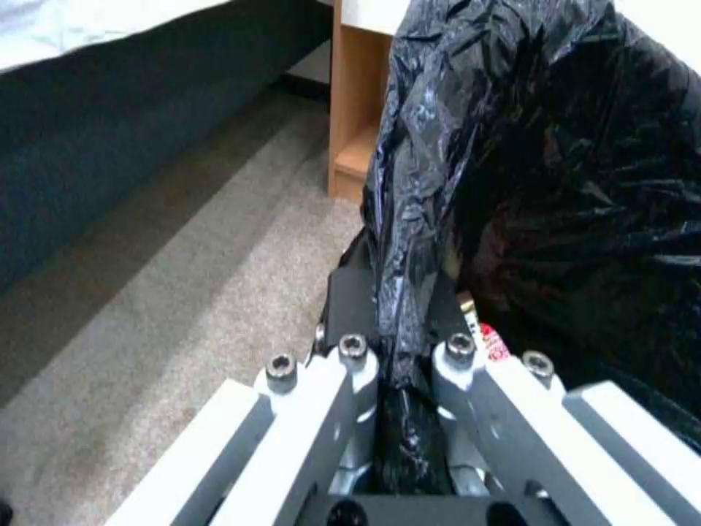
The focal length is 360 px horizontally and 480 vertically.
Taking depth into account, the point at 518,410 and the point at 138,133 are 47 cm apart.
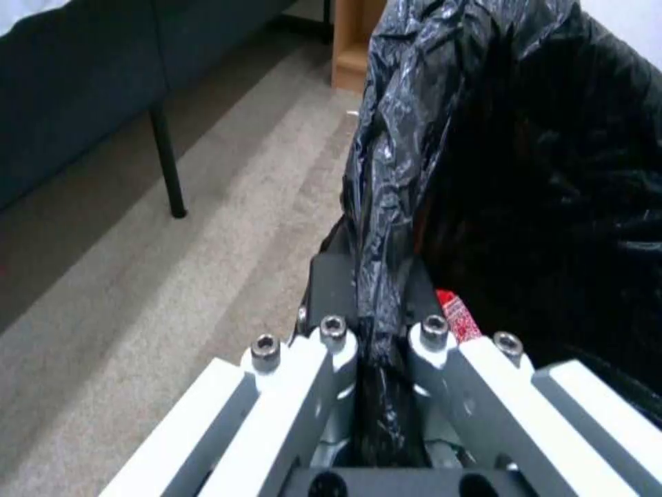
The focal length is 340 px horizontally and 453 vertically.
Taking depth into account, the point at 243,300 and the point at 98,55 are 32 cm apart.
